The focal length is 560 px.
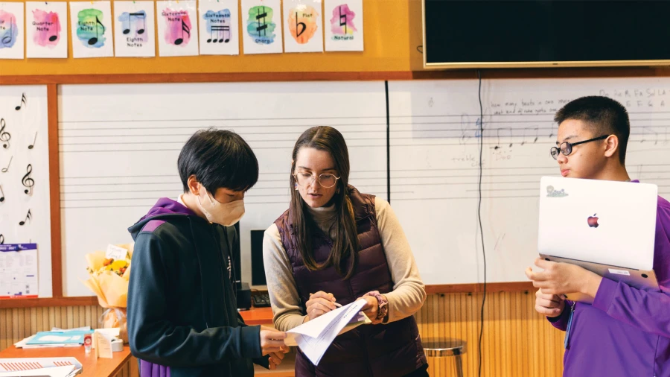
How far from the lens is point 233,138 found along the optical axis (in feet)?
4.57

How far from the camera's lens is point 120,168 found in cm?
286

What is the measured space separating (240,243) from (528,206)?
153 cm

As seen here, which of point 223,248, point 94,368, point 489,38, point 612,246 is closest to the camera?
point 612,246

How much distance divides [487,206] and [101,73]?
2106 millimetres

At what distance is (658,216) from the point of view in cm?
134

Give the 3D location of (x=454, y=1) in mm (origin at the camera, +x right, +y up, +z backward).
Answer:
(602, 940, -2824)

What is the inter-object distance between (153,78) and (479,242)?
1.89 meters

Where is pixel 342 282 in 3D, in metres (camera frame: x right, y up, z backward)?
(0.02, -0.29, -1.73)

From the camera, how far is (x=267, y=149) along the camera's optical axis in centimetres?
291

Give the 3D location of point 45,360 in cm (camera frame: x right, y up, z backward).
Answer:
(-103, -61, -200)

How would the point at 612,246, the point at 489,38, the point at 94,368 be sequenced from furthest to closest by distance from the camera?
the point at 489,38 > the point at 94,368 > the point at 612,246

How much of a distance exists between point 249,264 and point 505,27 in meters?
1.79

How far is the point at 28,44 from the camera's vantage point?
2799mm

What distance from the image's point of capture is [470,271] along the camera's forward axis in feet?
9.80

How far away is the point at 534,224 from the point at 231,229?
160 cm

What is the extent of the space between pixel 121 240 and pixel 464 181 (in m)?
1.80

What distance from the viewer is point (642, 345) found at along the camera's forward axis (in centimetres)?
132

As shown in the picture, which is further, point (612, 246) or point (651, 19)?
point (651, 19)

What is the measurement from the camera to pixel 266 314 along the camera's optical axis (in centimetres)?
261

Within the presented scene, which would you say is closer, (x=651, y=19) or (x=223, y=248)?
(x=223, y=248)

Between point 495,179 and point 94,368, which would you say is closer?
point 94,368

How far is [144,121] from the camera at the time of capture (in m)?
2.86
